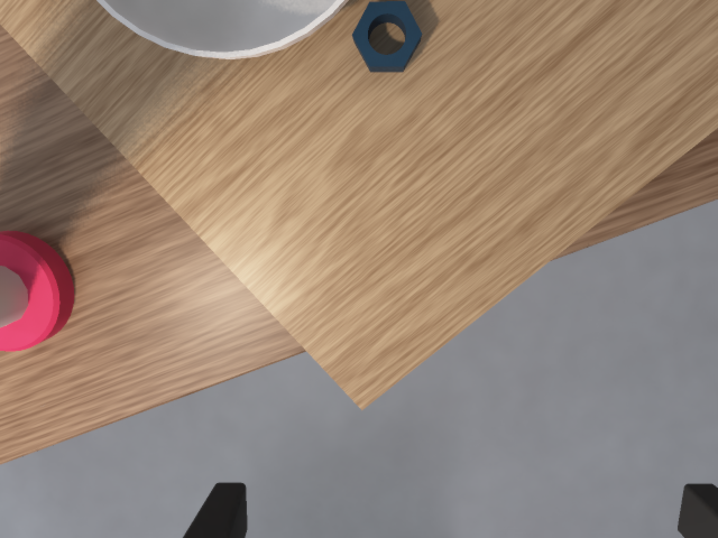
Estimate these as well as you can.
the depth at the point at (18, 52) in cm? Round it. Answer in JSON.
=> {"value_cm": 36}
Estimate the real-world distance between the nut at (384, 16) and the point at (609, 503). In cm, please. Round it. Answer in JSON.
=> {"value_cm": 139}
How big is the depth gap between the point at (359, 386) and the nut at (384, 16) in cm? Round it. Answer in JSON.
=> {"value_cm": 7}
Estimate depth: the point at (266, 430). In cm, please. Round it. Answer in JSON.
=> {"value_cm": 132}
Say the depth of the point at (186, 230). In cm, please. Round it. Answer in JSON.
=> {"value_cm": 37}
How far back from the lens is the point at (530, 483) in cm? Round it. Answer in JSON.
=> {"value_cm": 130}
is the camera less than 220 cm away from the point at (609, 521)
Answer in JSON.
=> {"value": true}
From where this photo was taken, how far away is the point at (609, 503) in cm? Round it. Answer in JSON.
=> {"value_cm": 130}
